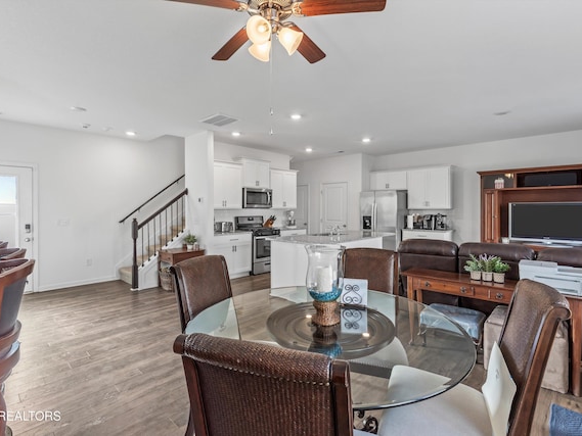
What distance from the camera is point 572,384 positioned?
7.18 ft

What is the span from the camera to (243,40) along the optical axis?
1964mm

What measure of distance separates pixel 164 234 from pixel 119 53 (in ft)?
14.2

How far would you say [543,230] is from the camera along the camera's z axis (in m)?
5.18

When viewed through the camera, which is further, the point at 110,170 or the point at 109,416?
the point at 110,170

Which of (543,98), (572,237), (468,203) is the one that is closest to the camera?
(543,98)

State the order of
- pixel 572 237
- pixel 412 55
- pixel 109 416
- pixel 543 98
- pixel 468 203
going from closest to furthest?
pixel 109 416 → pixel 412 55 → pixel 543 98 → pixel 572 237 → pixel 468 203

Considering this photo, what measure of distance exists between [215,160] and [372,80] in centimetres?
342

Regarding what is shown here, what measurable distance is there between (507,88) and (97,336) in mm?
5043

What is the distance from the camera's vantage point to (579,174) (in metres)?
4.92

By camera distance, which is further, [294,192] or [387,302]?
[294,192]

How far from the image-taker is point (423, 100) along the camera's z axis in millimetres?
3673

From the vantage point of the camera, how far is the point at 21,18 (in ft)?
7.01

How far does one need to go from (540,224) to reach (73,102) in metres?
7.19

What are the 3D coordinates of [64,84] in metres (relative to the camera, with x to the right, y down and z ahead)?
(-2.32, -1.38, 3.23)

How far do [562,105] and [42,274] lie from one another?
782cm

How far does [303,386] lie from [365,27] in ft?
7.74

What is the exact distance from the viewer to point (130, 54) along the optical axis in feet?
8.55

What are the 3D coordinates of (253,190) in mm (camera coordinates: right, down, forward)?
(-774, -567, 6396)

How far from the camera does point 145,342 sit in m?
3.10

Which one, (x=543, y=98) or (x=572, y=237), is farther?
(x=572, y=237)

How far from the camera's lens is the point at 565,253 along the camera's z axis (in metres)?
2.51

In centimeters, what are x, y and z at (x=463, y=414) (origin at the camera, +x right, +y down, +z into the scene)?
(69, 78, 122)
